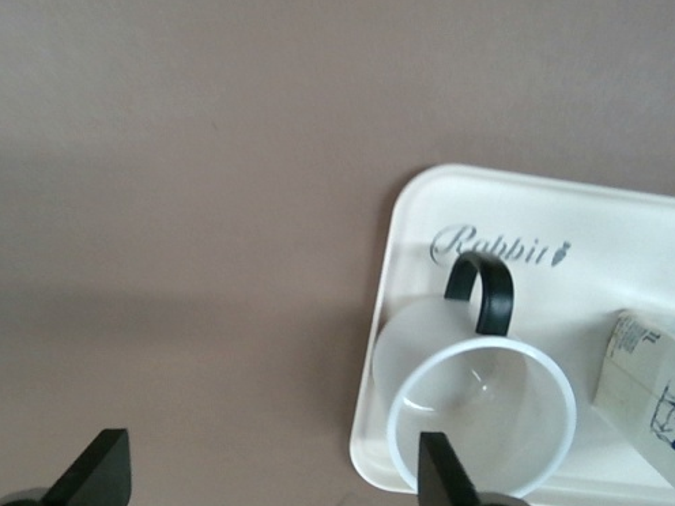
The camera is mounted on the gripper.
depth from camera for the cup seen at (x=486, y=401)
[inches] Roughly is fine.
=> 13 in.
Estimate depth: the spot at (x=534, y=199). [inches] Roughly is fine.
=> 13 in.
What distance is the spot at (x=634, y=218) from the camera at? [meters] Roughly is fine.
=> 0.33 m.
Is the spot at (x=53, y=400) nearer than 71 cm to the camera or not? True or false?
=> True.
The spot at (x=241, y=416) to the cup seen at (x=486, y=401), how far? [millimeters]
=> 160 mm.
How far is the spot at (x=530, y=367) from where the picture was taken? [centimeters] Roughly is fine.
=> 30 cm.
